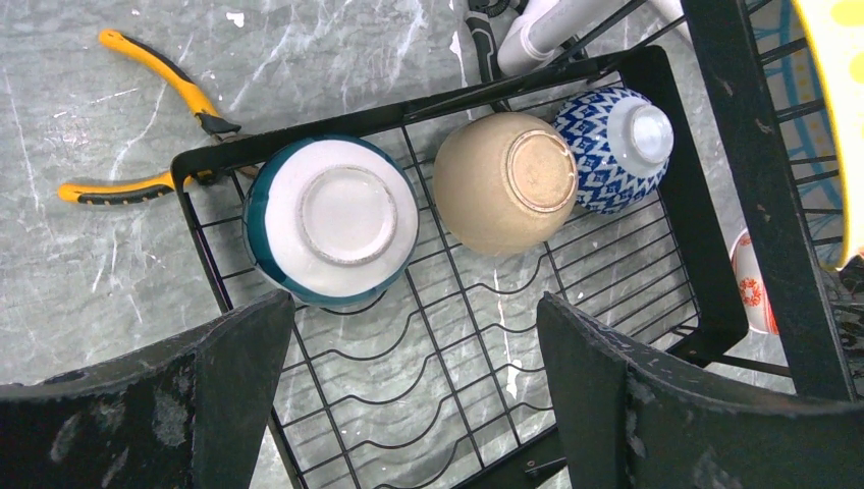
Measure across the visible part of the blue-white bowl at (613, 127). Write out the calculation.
True span ≈ 10.0 cm
Edge pixels: (601, 89), (635, 201)
Apparent span = √((635 − 601)² + (201 − 89)²) = 117 px
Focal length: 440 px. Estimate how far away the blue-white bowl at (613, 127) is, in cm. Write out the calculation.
Distance = focal length × true span ÷ apparent span = 440 × 10.0 ÷ 117 = 37.6 cm
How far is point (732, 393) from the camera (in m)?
0.068
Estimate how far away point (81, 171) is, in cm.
27.8
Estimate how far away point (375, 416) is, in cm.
33.7
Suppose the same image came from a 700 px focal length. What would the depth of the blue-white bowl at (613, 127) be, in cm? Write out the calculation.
Distance = focal length × true span ÷ apparent span = 700 × 10.0 ÷ 117 = 59.8 cm
